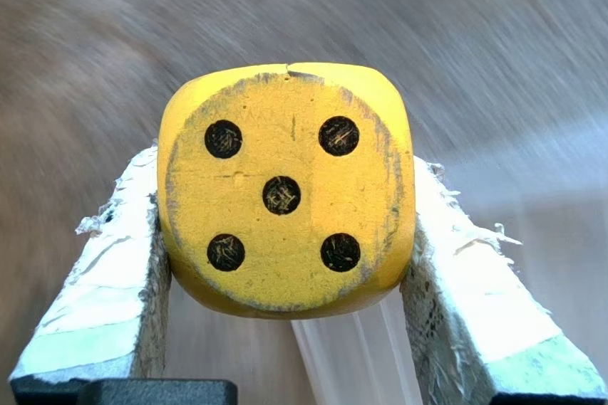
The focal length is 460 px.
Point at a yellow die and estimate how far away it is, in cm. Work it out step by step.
Pixel: (285, 155)
Edge pixels: (158, 197), (413, 185)
Size in pixels = sqrt((413 - 158)**2 + (197 - 185)**2) = 255 px
True size ~ 4.8 cm
Distance from the camera = focal length * true size / size in pixels = 460 * 4.8 / 255 = 8.7 cm
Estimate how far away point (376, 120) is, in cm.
8.4
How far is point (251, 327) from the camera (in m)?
0.25
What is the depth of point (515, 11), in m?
0.18
